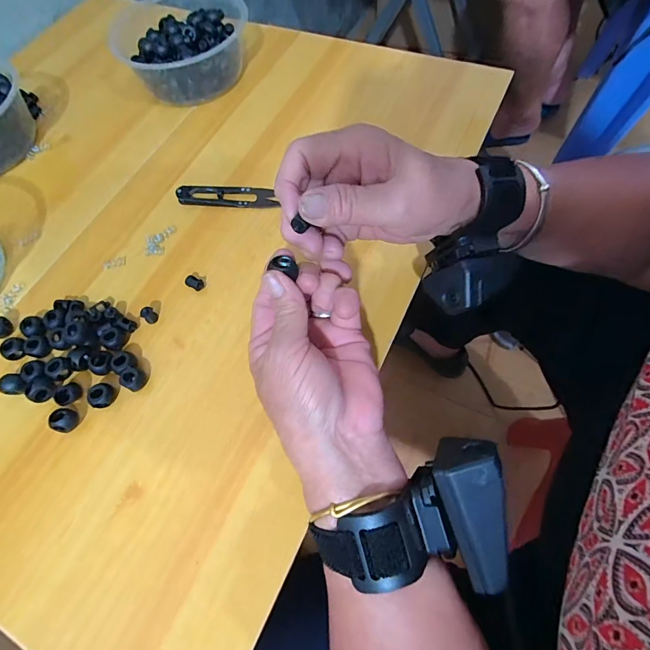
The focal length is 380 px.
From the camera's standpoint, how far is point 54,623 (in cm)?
20.7

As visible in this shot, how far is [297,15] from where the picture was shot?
2.917ft

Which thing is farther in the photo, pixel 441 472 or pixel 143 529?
pixel 143 529

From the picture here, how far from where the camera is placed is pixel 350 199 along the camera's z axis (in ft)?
0.646

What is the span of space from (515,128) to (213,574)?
1.054 m

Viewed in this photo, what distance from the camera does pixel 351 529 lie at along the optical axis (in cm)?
17.8

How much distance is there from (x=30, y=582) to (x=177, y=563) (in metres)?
0.086

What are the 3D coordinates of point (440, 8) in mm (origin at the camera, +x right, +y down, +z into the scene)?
(282, -781, 951)

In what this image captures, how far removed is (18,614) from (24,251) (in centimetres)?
27.4

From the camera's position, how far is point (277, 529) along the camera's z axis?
0.228 meters

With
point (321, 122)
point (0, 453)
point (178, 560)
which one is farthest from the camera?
point (321, 122)

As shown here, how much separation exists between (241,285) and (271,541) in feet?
0.599

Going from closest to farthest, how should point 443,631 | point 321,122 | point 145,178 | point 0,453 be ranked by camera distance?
point 443,631
point 0,453
point 145,178
point 321,122

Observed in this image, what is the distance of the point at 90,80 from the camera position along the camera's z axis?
42.4cm

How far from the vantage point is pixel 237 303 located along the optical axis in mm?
294

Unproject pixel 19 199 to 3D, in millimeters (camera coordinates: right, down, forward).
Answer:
(-295, -121, 351)

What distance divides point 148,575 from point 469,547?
0.182m

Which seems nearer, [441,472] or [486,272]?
[441,472]

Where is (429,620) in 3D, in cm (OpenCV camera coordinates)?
(4.8, 13.7, 17.8)

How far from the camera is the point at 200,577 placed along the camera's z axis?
0.715ft

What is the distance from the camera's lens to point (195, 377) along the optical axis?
0.270m

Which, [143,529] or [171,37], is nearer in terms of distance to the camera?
[143,529]

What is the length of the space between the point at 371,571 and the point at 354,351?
0.108 m
